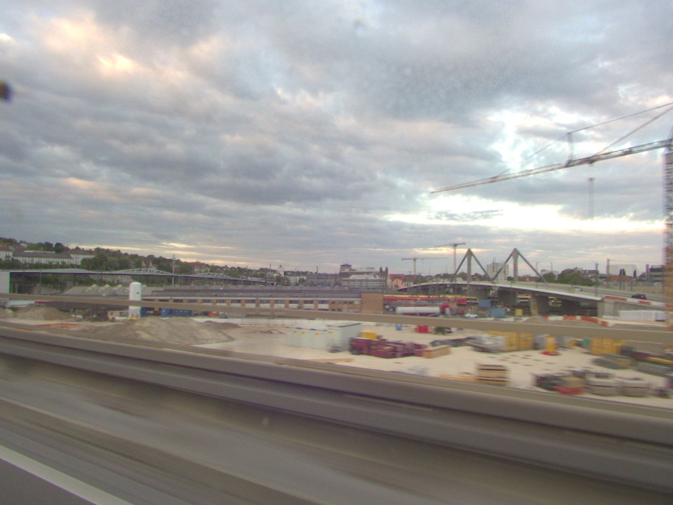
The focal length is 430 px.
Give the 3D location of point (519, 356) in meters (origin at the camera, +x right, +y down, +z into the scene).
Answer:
(21.94, 12.04, 52.38)

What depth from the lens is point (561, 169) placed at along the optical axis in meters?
77.1

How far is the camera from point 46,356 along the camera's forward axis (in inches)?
192

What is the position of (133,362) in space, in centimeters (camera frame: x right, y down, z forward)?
(-2259, 1179, 4757)

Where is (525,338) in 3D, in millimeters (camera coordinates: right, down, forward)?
(24153, 10647, 55822)

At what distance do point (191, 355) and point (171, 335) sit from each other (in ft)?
39.8

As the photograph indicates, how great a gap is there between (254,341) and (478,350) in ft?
112

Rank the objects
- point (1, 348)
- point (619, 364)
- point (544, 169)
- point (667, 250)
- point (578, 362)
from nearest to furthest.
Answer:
point (1, 348) < point (619, 364) < point (578, 362) < point (667, 250) < point (544, 169)

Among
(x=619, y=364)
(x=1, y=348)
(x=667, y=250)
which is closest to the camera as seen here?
(x=1, y=348)

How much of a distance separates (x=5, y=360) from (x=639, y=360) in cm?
5654

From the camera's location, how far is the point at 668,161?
200 ft

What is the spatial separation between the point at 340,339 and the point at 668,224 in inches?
1876

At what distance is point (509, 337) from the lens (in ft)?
180

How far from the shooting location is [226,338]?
227ft

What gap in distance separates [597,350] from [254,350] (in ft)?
145

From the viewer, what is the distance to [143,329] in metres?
60.1

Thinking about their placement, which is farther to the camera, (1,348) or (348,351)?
(348,351)

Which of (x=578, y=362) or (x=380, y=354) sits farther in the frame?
(x=380, y=354)

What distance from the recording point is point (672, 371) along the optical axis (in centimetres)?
4151

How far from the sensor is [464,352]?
178ft

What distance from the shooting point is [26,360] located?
5.51 meters

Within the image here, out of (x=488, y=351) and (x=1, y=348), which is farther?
(x=488, y=351)

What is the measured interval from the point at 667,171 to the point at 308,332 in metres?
54.7
